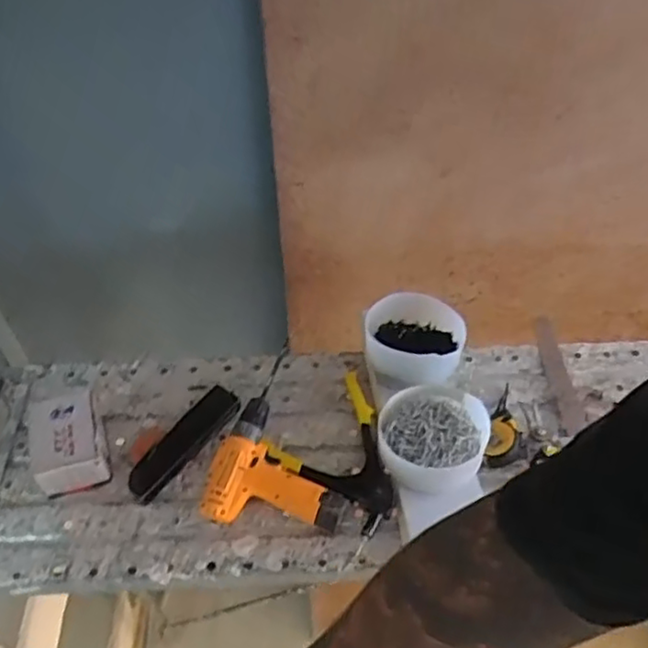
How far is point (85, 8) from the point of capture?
1161 mm

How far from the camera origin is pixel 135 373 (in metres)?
1.144

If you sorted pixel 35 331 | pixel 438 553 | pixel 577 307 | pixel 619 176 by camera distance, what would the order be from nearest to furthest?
pixel 438 553 < pixel 619 176 < pixel 577 307 < pixel 35 331

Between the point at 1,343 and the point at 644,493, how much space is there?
143.4 centimetres

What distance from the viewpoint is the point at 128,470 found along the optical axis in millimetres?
1014

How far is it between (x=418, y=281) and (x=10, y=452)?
810mm

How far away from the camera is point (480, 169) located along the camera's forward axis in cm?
120.7

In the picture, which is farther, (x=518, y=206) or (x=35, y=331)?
(x=35, y=331)

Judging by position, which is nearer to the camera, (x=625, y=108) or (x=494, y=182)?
(x=625, y=108)

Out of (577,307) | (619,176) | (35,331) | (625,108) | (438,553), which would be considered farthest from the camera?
(35,331)

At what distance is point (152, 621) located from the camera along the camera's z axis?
218.6 centimetres

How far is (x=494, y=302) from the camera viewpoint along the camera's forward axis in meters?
1.380

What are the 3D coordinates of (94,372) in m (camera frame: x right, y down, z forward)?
(-0.395, 0.083, 1.140)

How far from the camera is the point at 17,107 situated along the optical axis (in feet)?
4.329

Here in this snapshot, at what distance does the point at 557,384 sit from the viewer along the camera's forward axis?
1103 millimetres

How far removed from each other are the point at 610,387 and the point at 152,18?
99.0 cm

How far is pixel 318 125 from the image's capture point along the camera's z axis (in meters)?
1.110

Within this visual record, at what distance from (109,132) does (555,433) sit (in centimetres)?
100.9

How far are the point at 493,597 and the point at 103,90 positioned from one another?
1201 millimetres

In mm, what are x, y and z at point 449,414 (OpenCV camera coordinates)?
(186, 134, 983)

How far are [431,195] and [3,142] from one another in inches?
34.79

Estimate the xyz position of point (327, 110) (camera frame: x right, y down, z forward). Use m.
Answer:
(0.005, -0.352, 1.091)

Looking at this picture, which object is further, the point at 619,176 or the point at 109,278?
the point at 109,278
